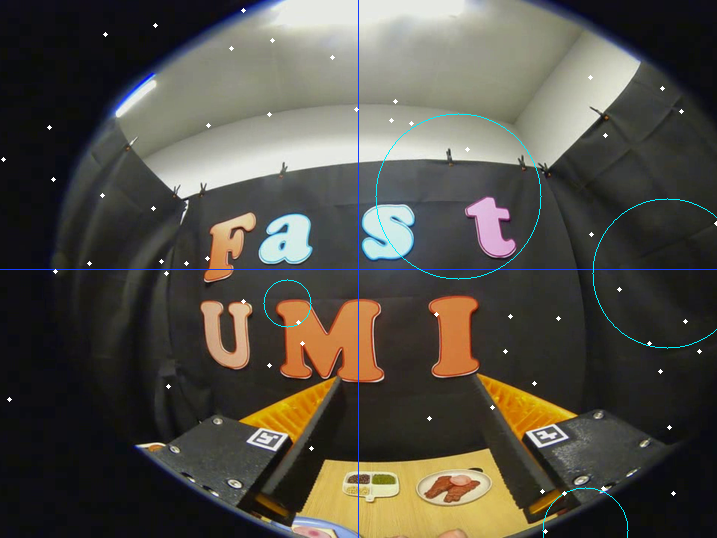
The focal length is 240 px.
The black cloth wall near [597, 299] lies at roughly 61.6 centimeters from the camera.
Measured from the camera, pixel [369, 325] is 79.4 centimeters away.
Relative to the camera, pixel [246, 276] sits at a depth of 97.2 centimeters.
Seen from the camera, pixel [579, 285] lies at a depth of 71.9 centimeters.
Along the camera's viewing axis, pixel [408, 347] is 75.3 centimeters out.
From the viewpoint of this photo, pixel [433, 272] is 82.6 centimeters away.
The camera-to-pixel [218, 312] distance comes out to 94.1 centimeters.
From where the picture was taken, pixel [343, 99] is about 191.0 centimeters away.
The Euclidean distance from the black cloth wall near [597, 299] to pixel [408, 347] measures 80.3 centimeters.
